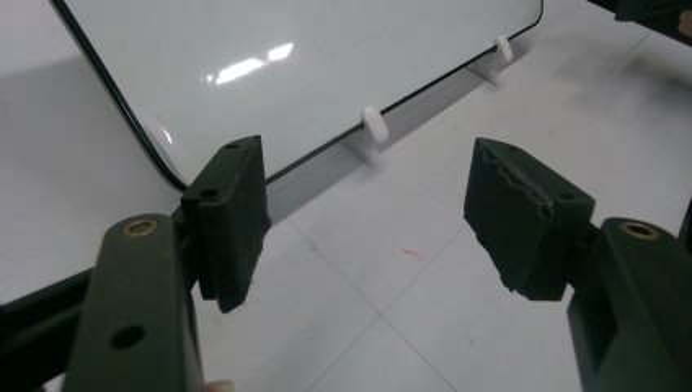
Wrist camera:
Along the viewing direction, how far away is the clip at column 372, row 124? 21.5 cm.
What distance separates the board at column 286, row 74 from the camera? 18.7 cm.
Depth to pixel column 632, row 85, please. 37.8 cm.
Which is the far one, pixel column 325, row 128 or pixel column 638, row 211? Pixel column 638, row 211.
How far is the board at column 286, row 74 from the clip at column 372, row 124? 5.9 cm.
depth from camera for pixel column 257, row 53 17.8 cm.
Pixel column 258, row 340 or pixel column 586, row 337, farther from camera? Pixel column 258, row 340.
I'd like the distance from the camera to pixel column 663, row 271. 6.2 cm.
